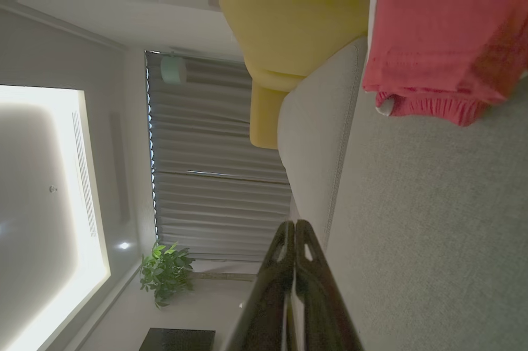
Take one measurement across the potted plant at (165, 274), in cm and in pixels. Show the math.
True size ≈ 73.0 cm
Edges: (163, 306), (167, 249)
Size in the image = √((167 − 163)² + (306 − 249)²) = 57 px
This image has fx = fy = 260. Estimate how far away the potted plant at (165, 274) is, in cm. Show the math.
Depth = focal length × true size / size in the image = 260 × 73.0 / 57 = 333.0 cm
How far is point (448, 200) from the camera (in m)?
0.17
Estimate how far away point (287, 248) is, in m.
0.09
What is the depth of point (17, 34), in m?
1.77
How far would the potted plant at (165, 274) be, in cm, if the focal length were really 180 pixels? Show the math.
Depth = focal length × true size / size in the image = 180 × 73.0 / 57 = 230.5 cm
